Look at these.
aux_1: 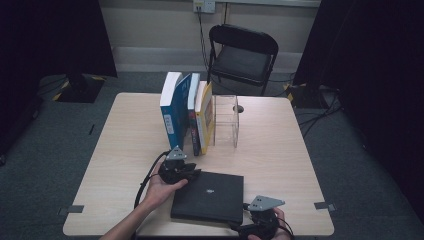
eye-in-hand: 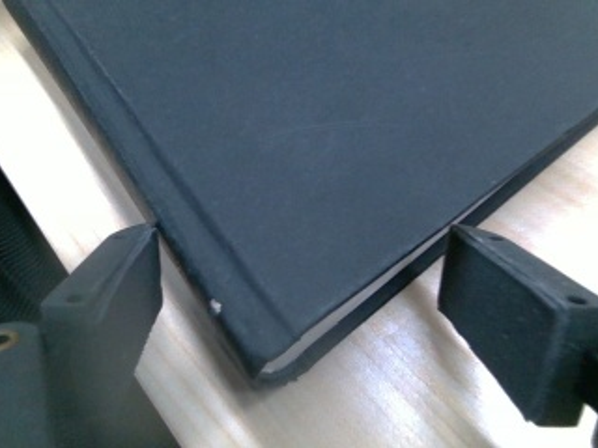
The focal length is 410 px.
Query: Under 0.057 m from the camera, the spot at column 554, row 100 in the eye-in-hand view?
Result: no
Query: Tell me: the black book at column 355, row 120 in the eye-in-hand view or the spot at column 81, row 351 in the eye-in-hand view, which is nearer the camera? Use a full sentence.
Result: In the depth comparison of the black book at column 355, row 120 in the eye-in-hand view and the spot at column 81, row 351 in the eye-in-hand view, the closer one is the spot at column 81, row 351 in the eye-in-hand view.
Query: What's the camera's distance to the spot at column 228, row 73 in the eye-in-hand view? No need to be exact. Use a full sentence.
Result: From where the picture was taken, the spot at column 228, row 73 in the eye-in-hand view is about 0.12 m away.
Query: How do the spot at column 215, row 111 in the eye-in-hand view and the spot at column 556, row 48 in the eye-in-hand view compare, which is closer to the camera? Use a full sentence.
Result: Measured from the camera, the closer of the spot at column 215, row 111 in the eye-in-hand view and the spot at column 556, row 48 in the eye-in-hand view is the spot at column 215, row 111 in the eye-in-hand view.
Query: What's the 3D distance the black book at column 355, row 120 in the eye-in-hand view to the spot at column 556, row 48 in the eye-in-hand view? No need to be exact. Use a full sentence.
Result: A straight line from the black book at column 355, row 120 in the eye-in-hand view to the spot at column 556, row 48 in the eye-in-hand view would be 0.08 m long.
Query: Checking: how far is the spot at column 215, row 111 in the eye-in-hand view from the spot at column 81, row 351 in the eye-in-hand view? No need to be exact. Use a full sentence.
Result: The vector from the spot at column 215, row 111 in the eye-in-hand view to the spot at column 81, row 351 in the eye-in-hand view has a length of 0.07 m.
